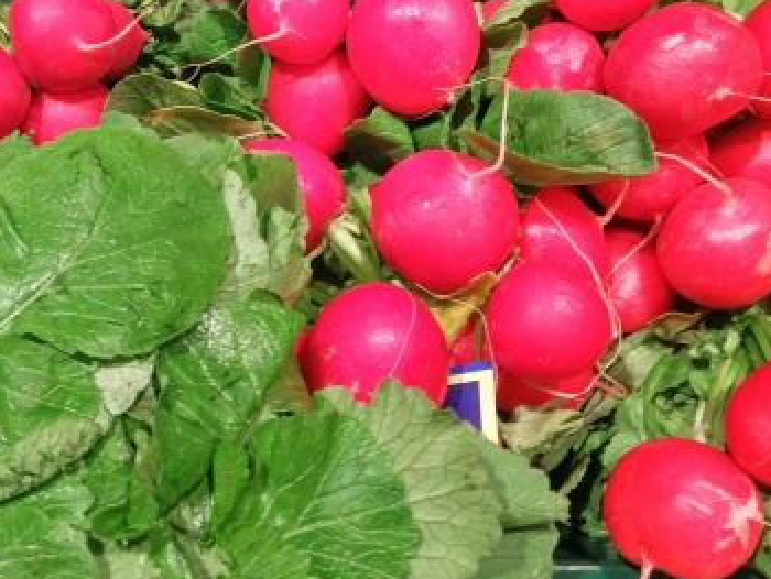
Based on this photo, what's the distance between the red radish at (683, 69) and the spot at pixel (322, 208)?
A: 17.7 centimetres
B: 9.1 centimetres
B
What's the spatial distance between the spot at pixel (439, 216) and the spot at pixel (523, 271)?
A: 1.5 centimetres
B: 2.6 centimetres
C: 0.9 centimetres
B
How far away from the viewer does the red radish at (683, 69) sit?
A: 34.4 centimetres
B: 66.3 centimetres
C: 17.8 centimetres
A
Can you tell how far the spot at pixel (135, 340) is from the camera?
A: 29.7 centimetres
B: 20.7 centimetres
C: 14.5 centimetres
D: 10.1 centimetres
A
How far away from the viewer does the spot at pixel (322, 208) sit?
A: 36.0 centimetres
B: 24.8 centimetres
A
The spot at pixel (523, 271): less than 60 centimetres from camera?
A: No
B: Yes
B
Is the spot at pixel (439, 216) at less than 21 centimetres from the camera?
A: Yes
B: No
B
